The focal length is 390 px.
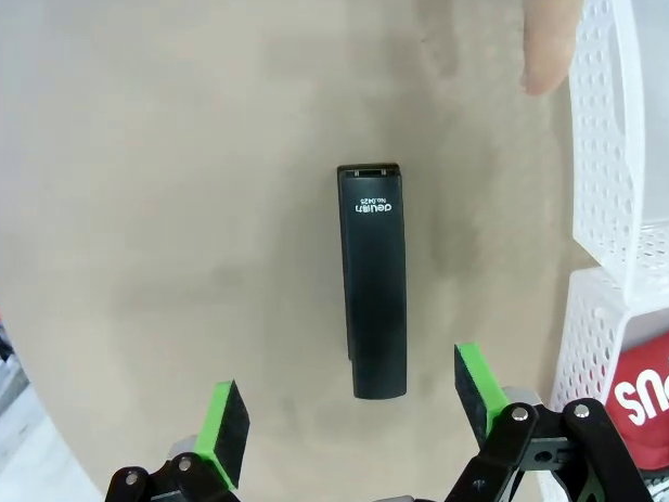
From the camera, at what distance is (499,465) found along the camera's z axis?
3.02 inches

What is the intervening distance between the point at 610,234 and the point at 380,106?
5.32 inches

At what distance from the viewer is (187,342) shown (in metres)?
0.245

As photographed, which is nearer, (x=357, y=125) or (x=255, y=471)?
(x=357, y=125)

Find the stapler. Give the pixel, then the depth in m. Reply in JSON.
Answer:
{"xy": [372, 279], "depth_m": 0.180}

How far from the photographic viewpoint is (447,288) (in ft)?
0.750

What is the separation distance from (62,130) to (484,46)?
253 millimetres

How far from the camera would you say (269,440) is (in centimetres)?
27.4

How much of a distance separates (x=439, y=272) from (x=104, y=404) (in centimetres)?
28.0

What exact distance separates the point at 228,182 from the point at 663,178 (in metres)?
0.280

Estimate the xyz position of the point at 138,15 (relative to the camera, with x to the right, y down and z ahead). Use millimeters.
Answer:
(-111, -134, 176)

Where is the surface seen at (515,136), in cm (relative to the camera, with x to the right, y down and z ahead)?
(10.0, -6.4, 19.7)

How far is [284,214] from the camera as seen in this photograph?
0.215 meters

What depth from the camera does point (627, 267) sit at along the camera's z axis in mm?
145

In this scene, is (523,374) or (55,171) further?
(523,374)

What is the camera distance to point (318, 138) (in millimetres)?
201

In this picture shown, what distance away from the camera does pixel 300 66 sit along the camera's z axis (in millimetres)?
188

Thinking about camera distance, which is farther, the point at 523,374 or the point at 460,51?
the point at 523,374
